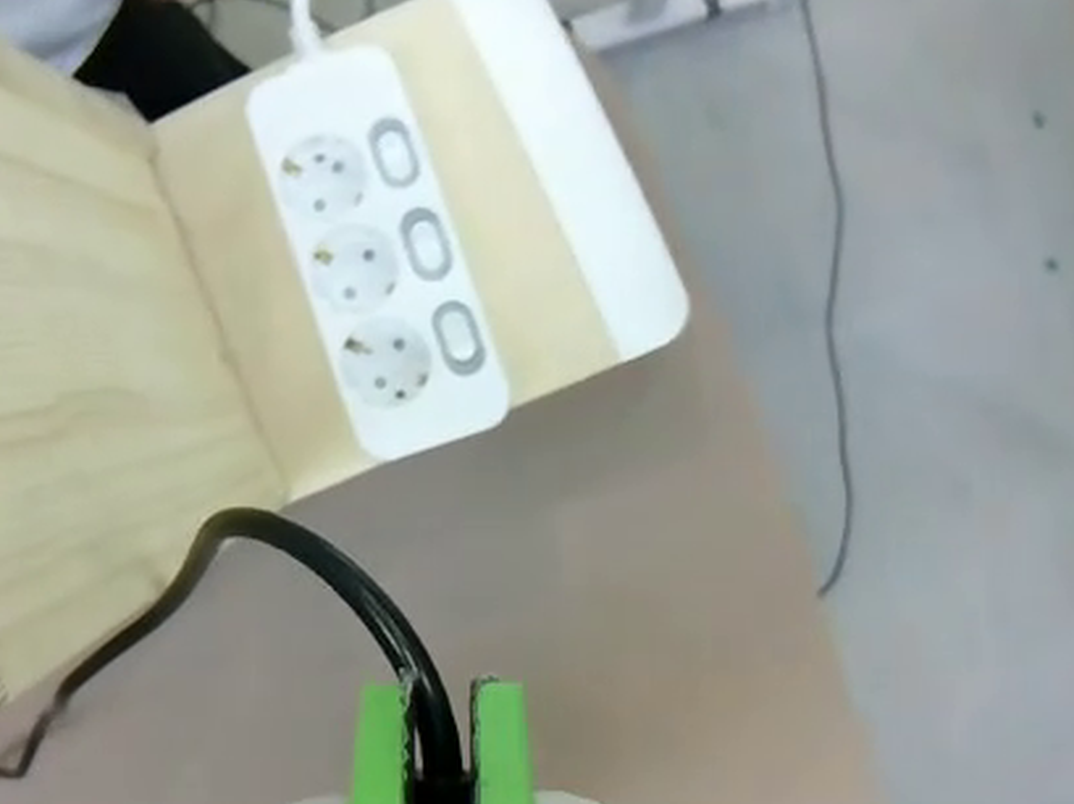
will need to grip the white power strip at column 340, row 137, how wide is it around 68 mm
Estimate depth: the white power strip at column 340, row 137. around 390 mm
